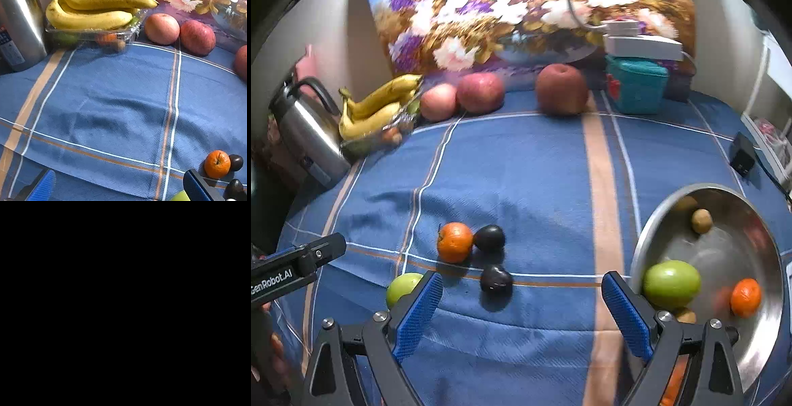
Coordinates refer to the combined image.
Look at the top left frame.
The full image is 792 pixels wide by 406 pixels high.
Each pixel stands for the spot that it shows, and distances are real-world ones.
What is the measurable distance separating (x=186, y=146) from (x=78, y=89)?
18.7 centimetres

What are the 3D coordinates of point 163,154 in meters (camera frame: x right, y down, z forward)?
(0.053, 0.069, 0.187)

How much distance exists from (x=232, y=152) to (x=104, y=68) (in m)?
0.254

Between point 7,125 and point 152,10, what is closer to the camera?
point 7,125

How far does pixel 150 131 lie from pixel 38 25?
28.8cm

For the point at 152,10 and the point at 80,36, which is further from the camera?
the point at 152,10

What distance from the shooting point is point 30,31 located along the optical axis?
0.767 ft

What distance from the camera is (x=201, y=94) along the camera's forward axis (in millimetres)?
238

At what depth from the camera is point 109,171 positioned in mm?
175

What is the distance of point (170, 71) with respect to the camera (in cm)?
26.3

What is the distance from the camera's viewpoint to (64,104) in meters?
0.227

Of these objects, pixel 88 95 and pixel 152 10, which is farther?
pixel 152 10

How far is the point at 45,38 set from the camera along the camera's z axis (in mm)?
279

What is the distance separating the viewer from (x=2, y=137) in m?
0.196

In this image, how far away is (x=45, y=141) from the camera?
0.640 ft

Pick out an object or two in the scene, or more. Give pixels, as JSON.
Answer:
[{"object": "clear tray", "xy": [85, 36]}, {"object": "steel kettle", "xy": [7, 13]}]

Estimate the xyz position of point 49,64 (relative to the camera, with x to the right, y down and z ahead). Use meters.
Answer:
(-0.148, -0.078, 0.281)

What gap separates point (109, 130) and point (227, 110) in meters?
0.201
